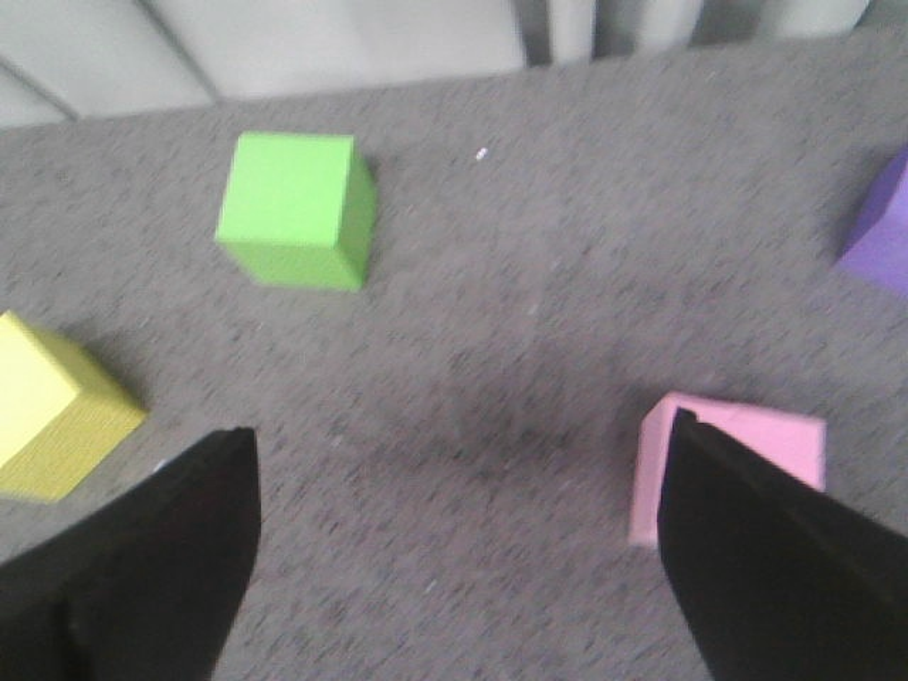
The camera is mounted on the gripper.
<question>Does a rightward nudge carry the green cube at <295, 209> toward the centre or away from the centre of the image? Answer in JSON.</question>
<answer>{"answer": "toward the centre"}</answer>
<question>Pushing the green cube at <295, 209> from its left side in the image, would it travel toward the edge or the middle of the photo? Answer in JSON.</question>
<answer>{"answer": "the middle"}</answer>
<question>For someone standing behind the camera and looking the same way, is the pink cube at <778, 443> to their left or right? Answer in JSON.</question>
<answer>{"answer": "right"}</answer>
